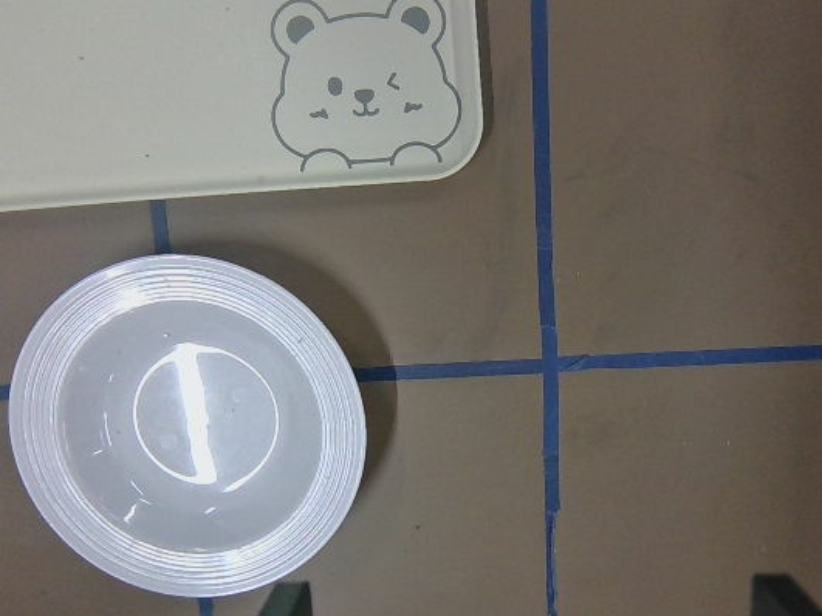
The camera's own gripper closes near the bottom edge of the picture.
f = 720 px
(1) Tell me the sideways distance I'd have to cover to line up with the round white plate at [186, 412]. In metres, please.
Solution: Left 0.203 metres
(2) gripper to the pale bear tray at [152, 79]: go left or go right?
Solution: Left
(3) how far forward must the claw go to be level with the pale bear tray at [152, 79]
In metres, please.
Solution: 0.295 metres
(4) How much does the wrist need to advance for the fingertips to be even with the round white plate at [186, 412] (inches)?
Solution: 12.4 inches
